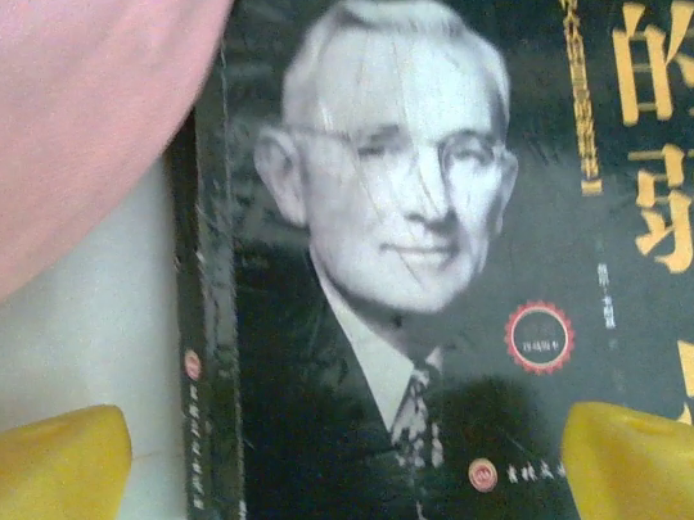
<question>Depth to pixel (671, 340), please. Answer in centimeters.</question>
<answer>11.2 centimeters</answer>
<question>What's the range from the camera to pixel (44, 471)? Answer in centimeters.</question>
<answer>7.1 centimeters</answer>
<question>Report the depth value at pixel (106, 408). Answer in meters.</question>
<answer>0.089 meters</answer>
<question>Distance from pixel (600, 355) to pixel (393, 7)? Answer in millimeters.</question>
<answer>93 millimeters</answer>
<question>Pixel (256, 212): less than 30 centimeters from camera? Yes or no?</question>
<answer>Yes</answer>
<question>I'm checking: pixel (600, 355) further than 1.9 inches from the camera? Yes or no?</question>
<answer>Yes</answer>
